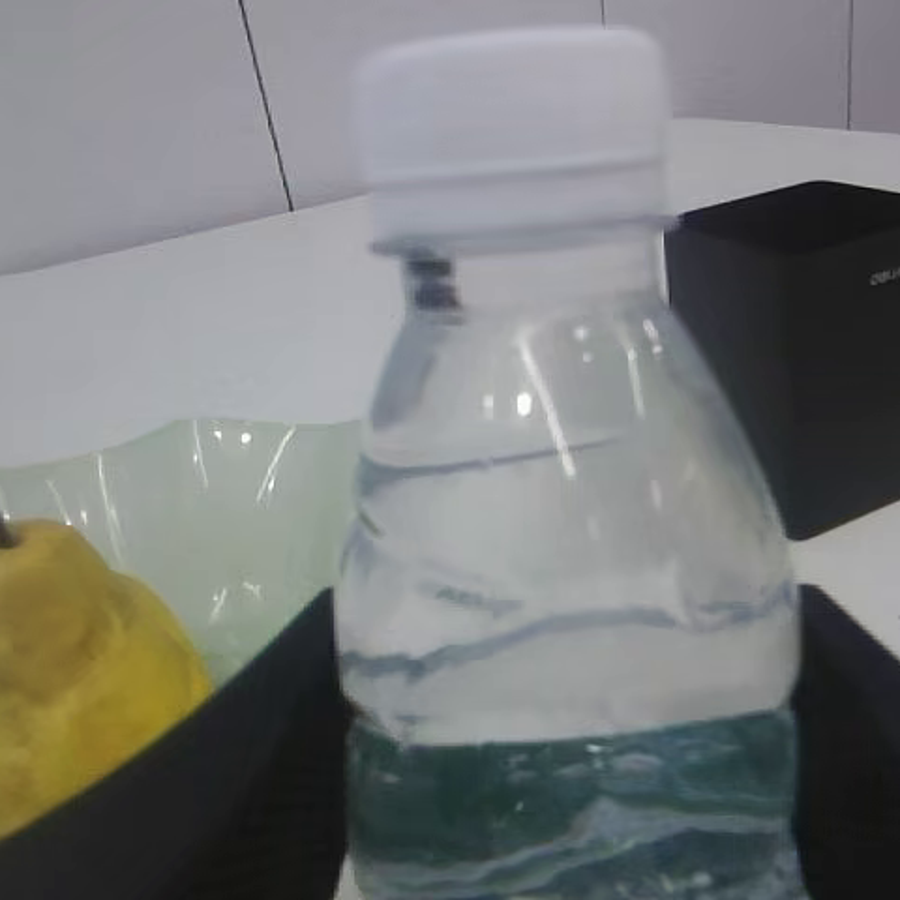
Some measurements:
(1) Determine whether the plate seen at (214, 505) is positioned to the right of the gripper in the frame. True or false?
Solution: false
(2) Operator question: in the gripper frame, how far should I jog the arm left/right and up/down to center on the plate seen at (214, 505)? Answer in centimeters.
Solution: left 12.0 cm, then down 6.9 cm
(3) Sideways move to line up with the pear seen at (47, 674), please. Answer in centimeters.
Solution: left 11.7 cm
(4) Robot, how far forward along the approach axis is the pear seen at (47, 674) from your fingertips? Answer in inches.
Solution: 2.9 in
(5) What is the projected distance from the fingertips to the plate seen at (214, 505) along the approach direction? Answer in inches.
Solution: 7.3 in
